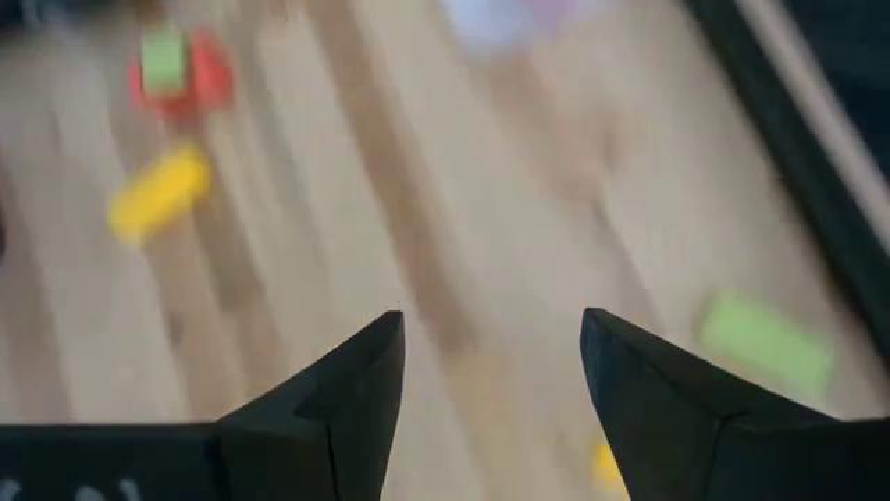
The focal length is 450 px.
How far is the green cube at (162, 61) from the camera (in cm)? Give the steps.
True size ~ 3.1 cm
Edge pixels: (142, 63), (187, 60)
Apparent size = sqrt((187 - 142)**2 + (63 - 60)**2) = 45 px
Depth = focal length * true size / apparent size = 450 * 3.1 / 45 = 31.0 cm
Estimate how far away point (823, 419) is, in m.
0.059
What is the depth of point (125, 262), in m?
0.330
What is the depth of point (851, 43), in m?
0.246
